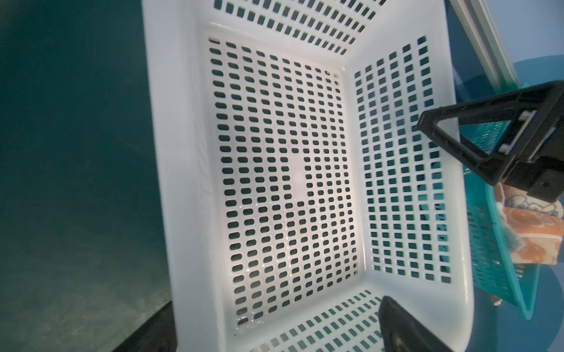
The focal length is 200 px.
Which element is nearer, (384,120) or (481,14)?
(384,120)

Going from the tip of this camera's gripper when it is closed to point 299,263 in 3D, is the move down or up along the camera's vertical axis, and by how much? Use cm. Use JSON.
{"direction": "down", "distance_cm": 3.0}

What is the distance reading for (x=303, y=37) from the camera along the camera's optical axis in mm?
207

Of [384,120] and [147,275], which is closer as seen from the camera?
[147,275]

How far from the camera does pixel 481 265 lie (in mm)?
312

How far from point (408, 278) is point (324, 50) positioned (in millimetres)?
259

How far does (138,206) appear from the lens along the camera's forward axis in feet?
0.494

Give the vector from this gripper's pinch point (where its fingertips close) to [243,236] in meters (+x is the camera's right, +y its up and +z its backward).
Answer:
(-0.032, 0.004, -0.086)

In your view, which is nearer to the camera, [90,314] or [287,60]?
[90,314]

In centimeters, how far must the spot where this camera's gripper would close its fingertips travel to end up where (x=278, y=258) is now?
10.6

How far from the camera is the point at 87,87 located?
0.139 metres

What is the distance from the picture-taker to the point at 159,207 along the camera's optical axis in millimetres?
157

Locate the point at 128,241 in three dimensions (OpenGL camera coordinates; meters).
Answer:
(-0.112, -0.042, -0.147)

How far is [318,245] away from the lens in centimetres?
22.2

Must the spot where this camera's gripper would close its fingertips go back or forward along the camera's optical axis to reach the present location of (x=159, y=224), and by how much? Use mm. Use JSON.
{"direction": "forward", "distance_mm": 63}

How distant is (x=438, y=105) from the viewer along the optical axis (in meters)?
0.190

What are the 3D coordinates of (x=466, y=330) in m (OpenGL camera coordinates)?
(0.171, -0.126, -0.178)

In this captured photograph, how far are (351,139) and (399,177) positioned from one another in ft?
0.233

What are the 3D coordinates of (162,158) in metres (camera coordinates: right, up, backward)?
(-0.049, 0.009, -0.083)

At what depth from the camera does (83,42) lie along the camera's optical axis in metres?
0.139

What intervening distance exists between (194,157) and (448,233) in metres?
0.231

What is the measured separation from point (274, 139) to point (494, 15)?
17.63 inches

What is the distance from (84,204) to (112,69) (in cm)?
9.3

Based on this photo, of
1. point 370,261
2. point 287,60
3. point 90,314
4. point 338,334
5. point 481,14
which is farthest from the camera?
point 481,14

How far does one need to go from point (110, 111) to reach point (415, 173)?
0.909ft

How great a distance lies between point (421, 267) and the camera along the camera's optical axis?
0.675 feet

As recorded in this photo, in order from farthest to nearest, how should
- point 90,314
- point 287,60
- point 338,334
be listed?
point 287,60 → point 338,334 → point 90,314
